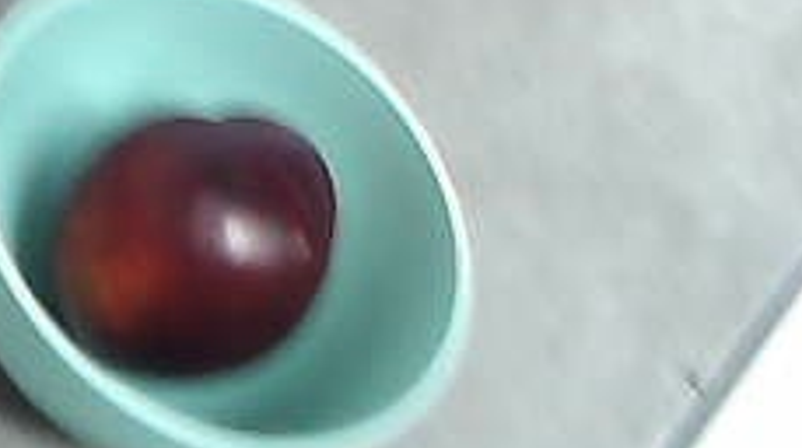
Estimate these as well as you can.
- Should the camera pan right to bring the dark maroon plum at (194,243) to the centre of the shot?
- no
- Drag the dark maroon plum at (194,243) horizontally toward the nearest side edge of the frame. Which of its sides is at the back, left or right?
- right
